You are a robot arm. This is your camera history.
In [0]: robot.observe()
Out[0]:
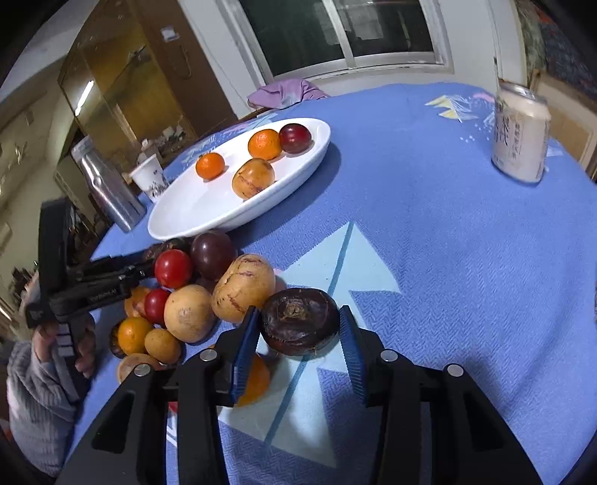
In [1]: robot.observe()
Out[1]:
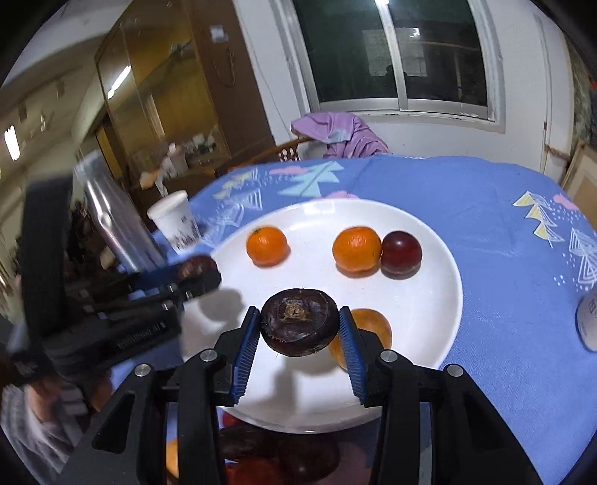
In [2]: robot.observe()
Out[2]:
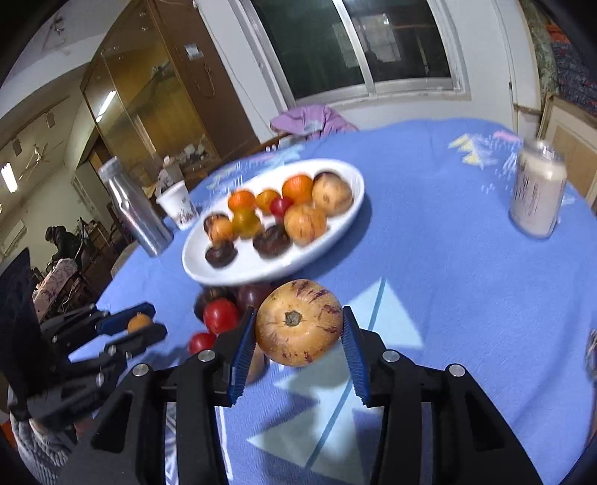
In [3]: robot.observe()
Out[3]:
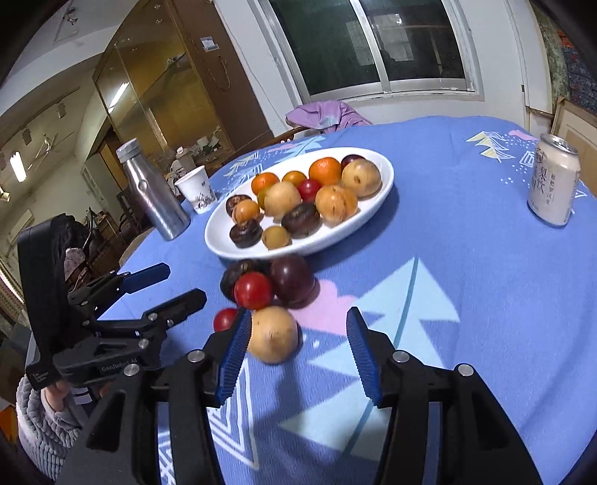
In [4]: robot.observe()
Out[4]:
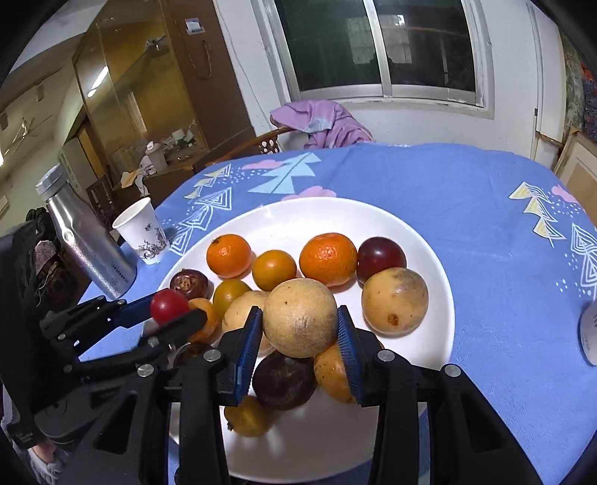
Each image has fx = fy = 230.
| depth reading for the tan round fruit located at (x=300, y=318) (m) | 0.109 |
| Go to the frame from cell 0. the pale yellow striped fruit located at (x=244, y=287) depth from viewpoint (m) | 0.126 |
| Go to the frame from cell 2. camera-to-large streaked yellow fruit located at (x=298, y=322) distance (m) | 0.102 |
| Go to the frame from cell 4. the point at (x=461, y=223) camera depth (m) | 0.215 |
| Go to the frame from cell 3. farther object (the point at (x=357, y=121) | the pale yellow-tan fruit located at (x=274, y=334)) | point at (x=357, y=121) |
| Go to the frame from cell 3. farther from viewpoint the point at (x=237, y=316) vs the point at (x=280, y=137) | point at (x=280, y=137) |
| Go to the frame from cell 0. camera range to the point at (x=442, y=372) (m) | 0.066 |
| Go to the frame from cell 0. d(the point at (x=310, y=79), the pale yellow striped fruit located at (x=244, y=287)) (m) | 1.449 |
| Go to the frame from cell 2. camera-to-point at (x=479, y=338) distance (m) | 0.120 |
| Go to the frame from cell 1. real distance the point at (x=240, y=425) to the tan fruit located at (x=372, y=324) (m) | 0.106 |
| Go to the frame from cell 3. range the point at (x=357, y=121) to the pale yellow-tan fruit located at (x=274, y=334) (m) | 1.021 |
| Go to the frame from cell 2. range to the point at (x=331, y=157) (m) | 0.423 |
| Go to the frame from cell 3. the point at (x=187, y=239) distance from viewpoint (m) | 0.383 |
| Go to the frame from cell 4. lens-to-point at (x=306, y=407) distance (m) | 0.126 |
